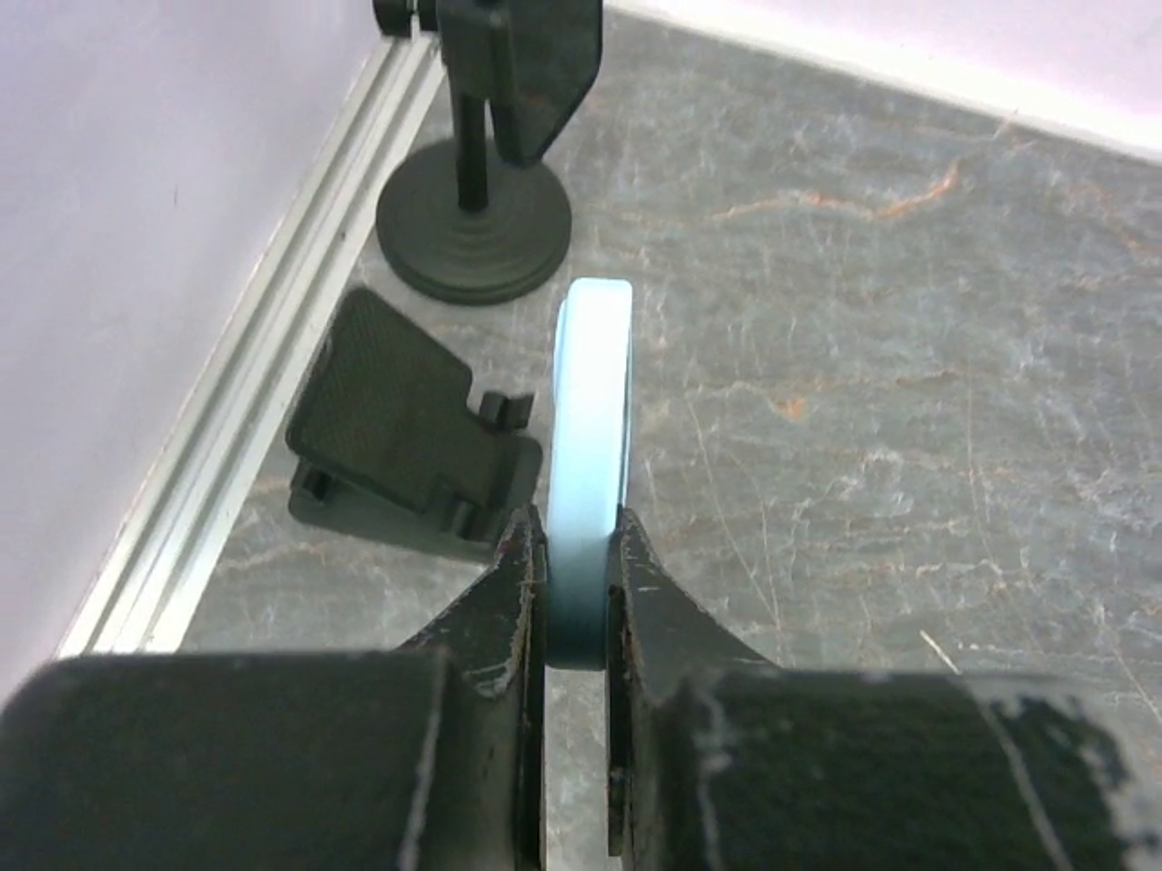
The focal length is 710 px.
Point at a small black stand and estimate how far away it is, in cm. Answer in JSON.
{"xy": [474, 231], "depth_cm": 39.7}
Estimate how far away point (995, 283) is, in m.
0.440
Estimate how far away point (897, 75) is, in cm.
49.7
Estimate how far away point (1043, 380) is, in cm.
41.9
